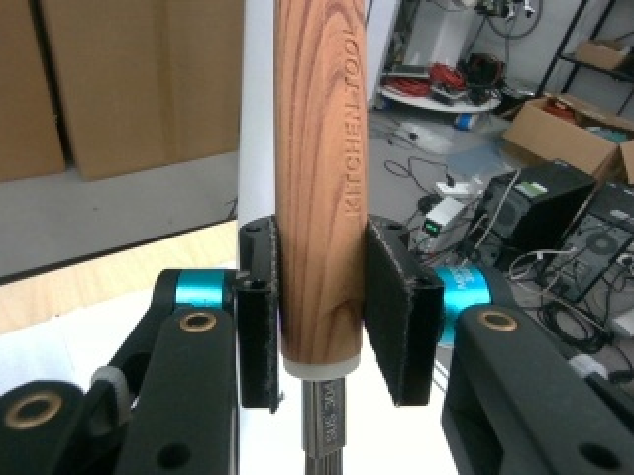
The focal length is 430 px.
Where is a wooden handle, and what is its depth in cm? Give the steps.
Location: (319, 34)
Opposite edges: (276, 189), (365, 189)
Span in pixels = 365 - 276 = 89 px
Actual span ≈ 2.0 cm
Distance from the camera = focal length × actual span / span in pixels = 430 × 2.0 / 89 = 9.7 cm
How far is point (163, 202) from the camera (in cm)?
175.3
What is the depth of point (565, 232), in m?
1.600
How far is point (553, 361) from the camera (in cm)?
5.8
